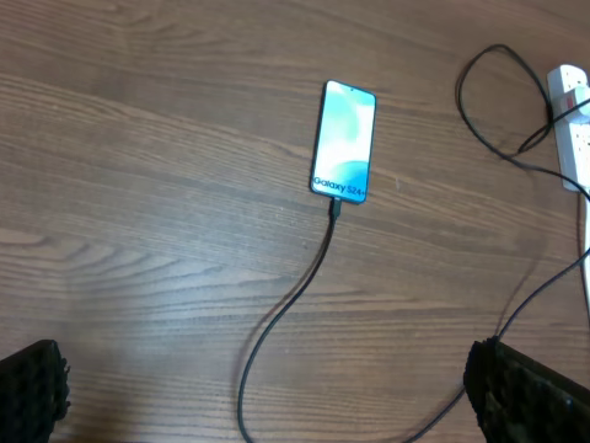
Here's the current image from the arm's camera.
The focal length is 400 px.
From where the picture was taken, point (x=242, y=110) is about 48cm away.
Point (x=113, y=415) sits 37cm from the camera.
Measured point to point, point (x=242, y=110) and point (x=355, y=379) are 35cm apart.
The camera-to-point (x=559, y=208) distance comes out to 65cm.
